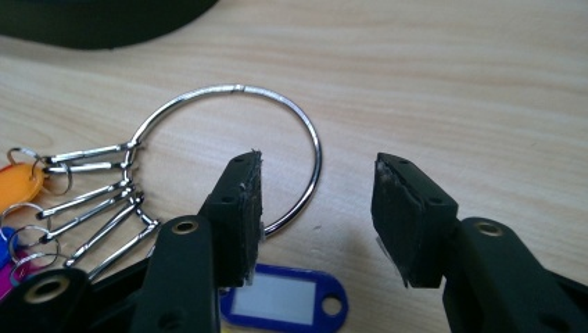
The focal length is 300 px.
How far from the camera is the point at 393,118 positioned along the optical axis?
147mm

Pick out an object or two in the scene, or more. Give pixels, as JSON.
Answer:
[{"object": "large polished steel key ring", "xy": [229, 156]}]

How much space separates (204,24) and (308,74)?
3.05 inches

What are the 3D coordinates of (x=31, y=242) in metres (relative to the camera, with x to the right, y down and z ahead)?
(-0.105, 0.030, 0.119)

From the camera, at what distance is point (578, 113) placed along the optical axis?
146 mm

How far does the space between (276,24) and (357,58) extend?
2.19 inches

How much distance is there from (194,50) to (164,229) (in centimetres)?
13.7

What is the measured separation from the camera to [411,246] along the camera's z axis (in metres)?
0.075

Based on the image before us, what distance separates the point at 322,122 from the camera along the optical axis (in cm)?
14.7

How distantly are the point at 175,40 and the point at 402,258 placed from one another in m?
0.172

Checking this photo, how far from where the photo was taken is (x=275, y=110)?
15.1cm

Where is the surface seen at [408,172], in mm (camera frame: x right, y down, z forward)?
(32, 2, 85)

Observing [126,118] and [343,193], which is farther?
[126,118]

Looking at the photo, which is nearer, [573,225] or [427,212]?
[427,212]

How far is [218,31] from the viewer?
18.2cm

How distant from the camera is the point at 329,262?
0.372 ft

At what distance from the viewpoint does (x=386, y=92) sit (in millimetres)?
155

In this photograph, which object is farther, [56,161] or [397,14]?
[397,14]
